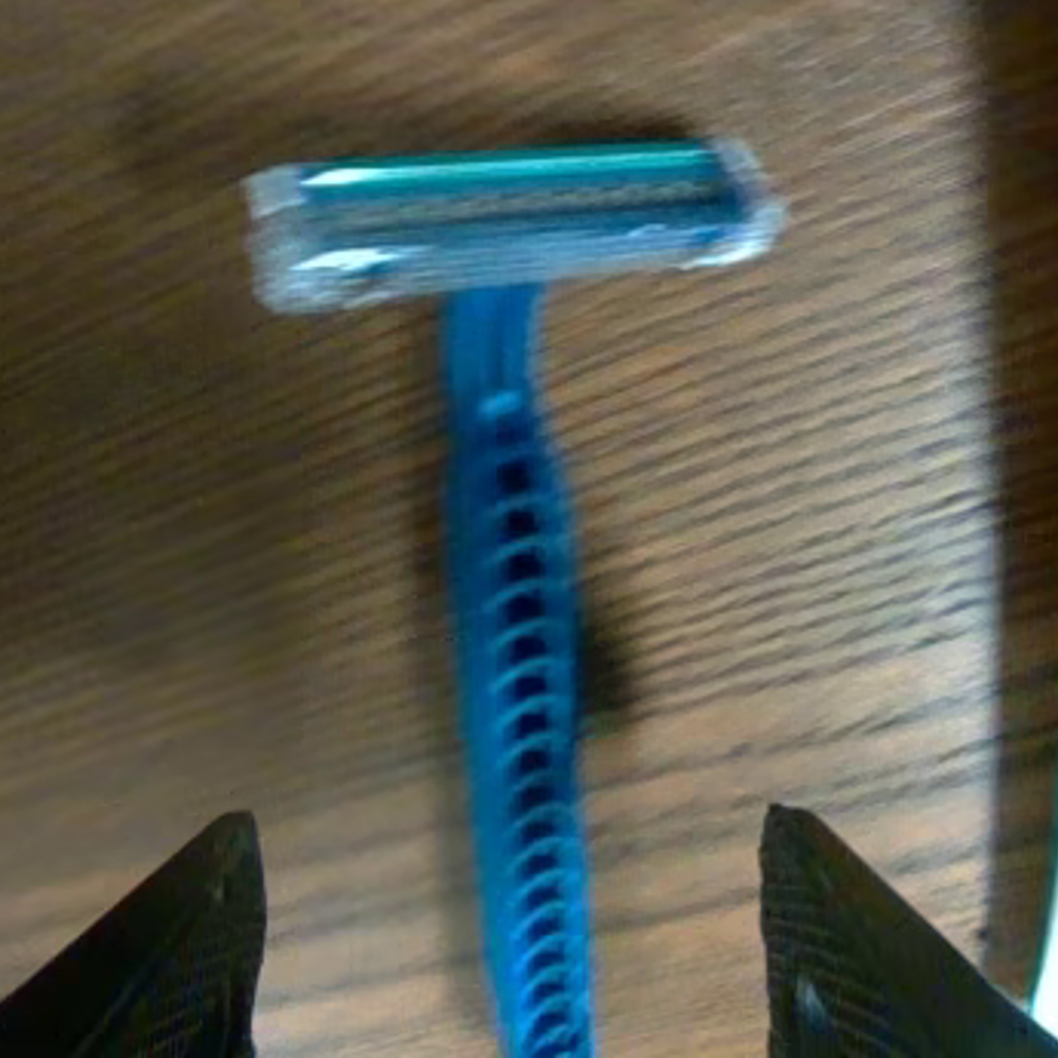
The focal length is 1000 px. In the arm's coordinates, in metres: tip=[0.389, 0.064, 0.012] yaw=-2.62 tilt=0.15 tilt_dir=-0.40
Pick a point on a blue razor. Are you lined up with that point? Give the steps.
Blue razor: pixel (467, 228)
Where the gripper would land: (501, 765)
Error right in the picture ≈ -0.002 m
Error up in the picture ≈ 0.058 m
Picture right, in the arm's axes = (cos(yaw), sin(yaw)) = (cos(-2.62), sin(-2.62)) = (-0.867, -0.498)
Picture up, in the arm's axes = (-sin(yaw), cos(yaw)) = (0.498, -0.867)
Move = error right · picture right + error up · picture up = -0.002 · (-0.867, -0.498) + 0.058 · (0.498, -0.867) = (0.031, -0.049) m
Target = tip + move = (0.389, 0.064) + (0.031, -0.049) = (0.420, 0.015) m
Length of the move = √(0.031² + (-0.049)²) = 0.058 m
Lined up (within 0.02 m)? 0.058 ≥ 0.02, so no
